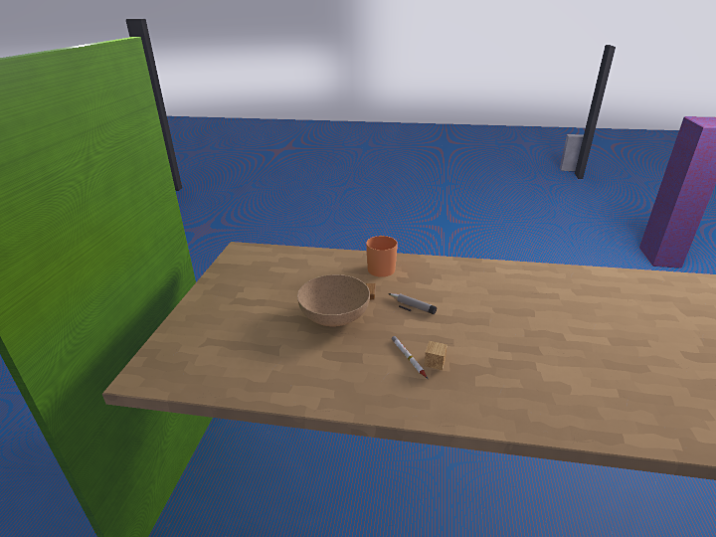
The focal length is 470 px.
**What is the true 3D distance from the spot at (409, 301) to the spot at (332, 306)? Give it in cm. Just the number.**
17.2

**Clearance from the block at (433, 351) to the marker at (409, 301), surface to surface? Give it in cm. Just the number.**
12.8

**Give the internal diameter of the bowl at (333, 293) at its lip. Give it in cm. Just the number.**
15.1

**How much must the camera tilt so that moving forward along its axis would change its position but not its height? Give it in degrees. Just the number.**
31

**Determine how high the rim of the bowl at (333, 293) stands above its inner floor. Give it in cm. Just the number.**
5.7

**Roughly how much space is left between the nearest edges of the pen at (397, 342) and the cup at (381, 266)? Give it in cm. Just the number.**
24.0

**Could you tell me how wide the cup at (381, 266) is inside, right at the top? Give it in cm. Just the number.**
7.3

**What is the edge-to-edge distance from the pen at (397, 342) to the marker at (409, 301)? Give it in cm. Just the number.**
11.3

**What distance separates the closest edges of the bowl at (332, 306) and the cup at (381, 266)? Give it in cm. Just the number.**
11.0

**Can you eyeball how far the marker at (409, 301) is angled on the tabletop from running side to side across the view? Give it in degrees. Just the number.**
34

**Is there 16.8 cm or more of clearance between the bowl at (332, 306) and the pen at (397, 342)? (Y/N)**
N

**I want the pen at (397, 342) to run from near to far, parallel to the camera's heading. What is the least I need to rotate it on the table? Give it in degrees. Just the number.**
25

